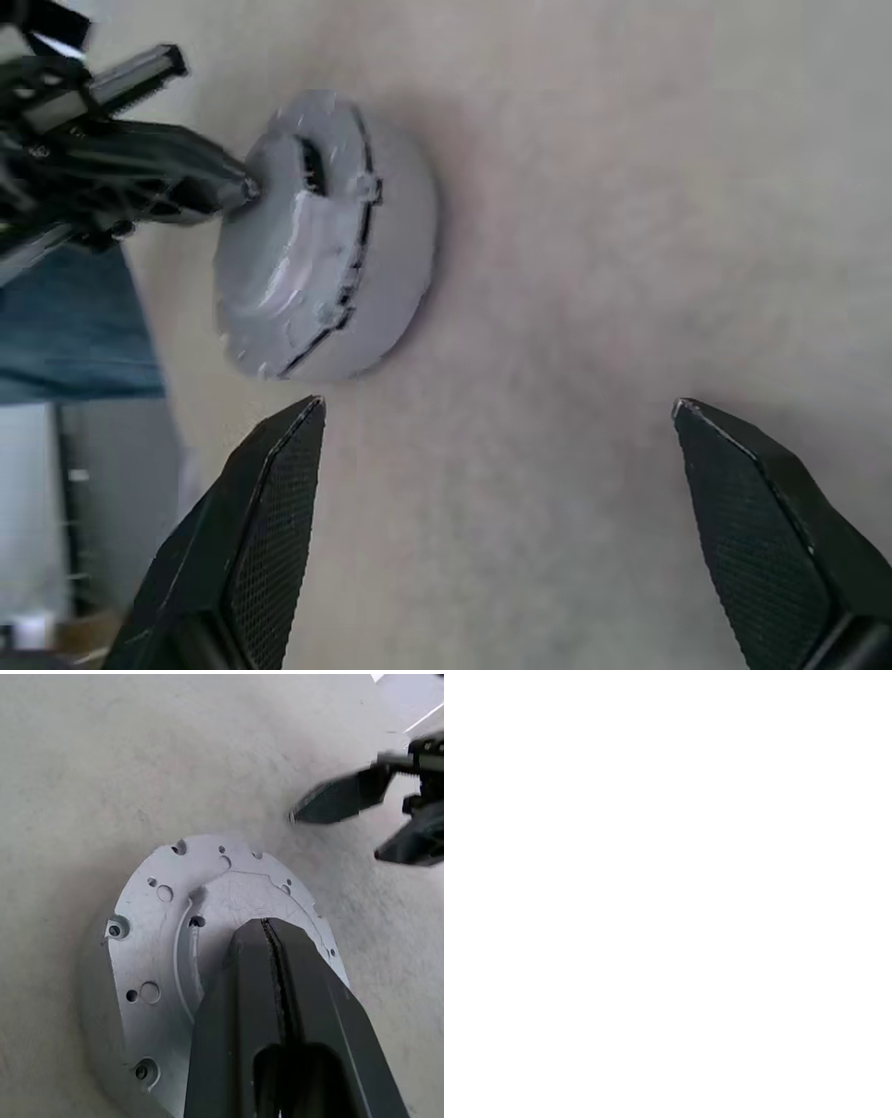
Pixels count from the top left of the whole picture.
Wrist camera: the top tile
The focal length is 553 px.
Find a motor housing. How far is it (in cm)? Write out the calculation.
Location: (396, 272)
Edges: (278, 379), (377, 119)
Size in pixels = √((377 - 278)² + (379 - 119)²) = 278 px
Physical size ≈ 7.6 cm
Depth = focal length × physical size / size in pixels = 553 × 7.6 / 278 = 15.1 cm
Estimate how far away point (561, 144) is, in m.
0.135
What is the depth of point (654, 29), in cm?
11.9
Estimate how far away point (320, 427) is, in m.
0.098
